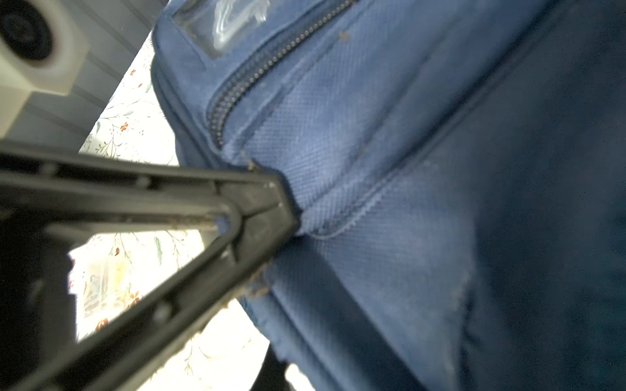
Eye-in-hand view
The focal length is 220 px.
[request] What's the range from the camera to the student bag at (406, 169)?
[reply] 5.6cm
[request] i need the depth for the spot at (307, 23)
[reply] 6.6cm
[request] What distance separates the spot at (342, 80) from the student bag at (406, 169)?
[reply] 2.8cm
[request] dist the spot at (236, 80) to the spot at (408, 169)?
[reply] 5.5cm
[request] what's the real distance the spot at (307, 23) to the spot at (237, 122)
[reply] 3.5cm
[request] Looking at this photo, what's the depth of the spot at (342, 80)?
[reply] 6.1cm
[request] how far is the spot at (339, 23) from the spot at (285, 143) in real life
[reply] 3.8cm
